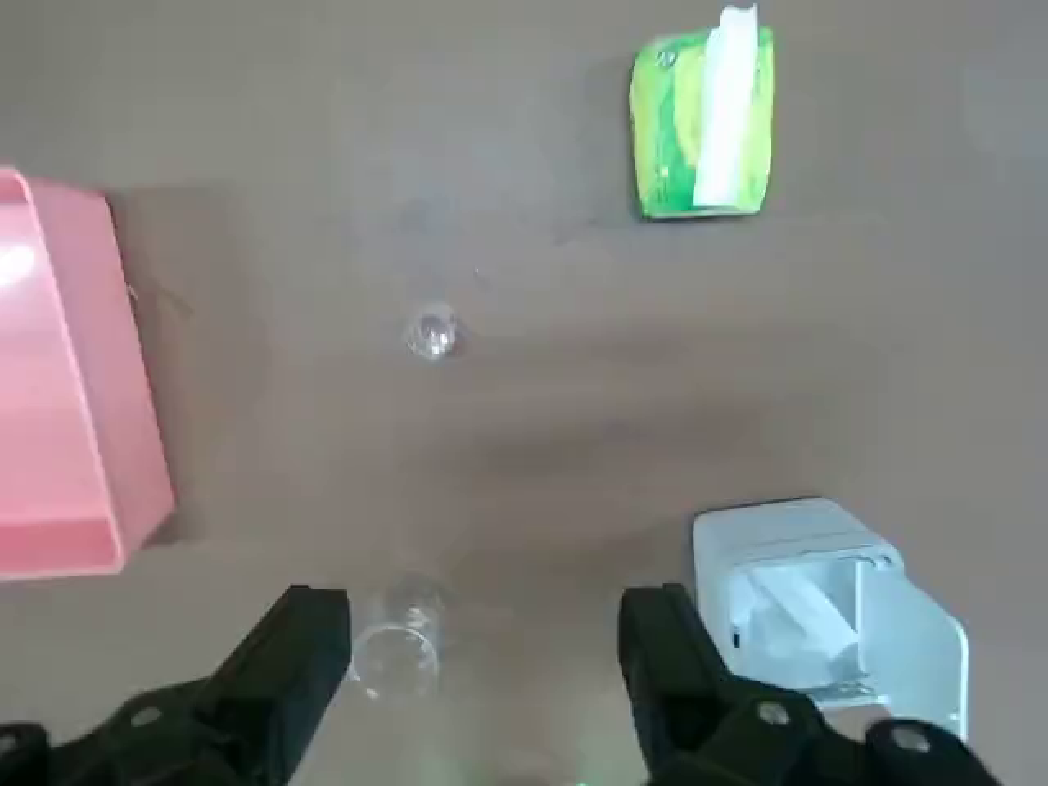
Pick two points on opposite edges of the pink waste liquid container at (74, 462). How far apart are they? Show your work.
Physical size ≈ 31.7 cm
Edges: (86, 192), (86, 573)
Size in pixels = 573 - 192 = 381 px
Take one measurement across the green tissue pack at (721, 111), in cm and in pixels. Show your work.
Physical size ≈ 10.8 cm
Edges: (631, 115), (772, 110)
Size in pixels = √((772 - 631)² + (115 - 110)²) = 141 px
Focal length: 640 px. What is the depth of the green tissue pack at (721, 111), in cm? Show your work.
Depth = focal length × physical size / size in pixels = 640 × 10.8 / 141 = 49.0 cm
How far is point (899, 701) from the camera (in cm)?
49.6
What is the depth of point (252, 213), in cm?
55.6
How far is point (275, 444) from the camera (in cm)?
60.6
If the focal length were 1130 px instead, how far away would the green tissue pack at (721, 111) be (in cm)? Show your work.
Depth = focal length × physical size / size in pixels = 1130 × 10.8 / 141 = 86.6 cm
